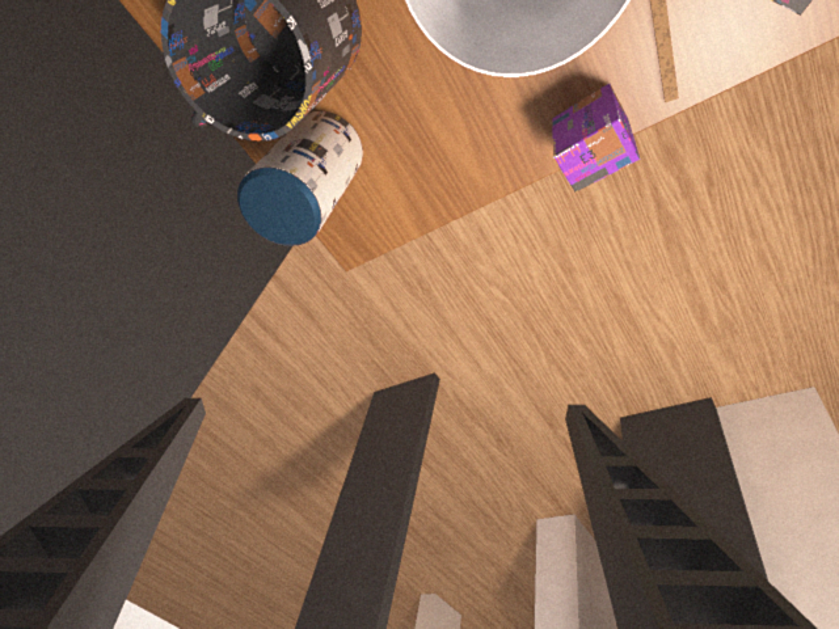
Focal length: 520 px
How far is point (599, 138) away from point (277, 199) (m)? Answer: 0.231
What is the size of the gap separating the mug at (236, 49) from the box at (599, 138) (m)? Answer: 0.166
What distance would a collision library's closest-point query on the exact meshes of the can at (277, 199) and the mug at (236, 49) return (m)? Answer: 0.018
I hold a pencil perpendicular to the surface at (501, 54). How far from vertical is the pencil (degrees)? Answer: 89
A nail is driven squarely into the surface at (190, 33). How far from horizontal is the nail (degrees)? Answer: 0
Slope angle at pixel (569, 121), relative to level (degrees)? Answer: 90
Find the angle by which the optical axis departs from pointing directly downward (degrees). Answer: 42
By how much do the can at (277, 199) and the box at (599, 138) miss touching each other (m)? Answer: 0.167
